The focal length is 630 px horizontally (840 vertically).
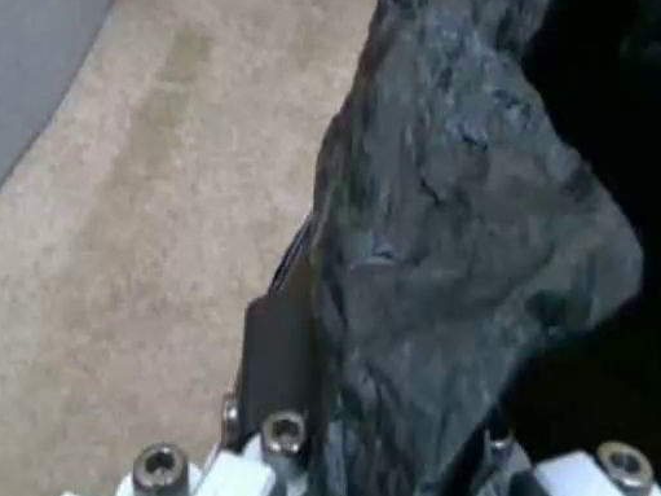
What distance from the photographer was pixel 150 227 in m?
0.550

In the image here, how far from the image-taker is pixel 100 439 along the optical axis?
0.431 metres

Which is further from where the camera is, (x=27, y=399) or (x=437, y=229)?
(x=27, y=399)

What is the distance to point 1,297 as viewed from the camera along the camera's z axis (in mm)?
483

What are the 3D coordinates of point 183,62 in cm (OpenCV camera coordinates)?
(-16.1, -15.1, 69.0)

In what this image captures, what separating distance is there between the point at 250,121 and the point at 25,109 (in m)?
0.215

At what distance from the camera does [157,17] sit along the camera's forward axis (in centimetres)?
73.0

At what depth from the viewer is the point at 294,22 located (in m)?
0.768

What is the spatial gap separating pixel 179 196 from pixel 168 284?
8.3 cm

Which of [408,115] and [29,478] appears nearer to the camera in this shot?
[408,115]

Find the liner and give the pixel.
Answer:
(573, 145)

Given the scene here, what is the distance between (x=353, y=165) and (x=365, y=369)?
0.031 meters

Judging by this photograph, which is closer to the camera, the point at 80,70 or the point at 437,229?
the point at 437,229

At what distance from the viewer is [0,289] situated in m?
0.488

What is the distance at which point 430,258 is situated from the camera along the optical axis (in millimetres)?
104

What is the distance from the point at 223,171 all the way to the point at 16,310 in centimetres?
21.1

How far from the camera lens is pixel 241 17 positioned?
2.486ft

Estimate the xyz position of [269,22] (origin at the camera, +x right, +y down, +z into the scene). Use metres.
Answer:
(-0.072, -0.200, 0.760)
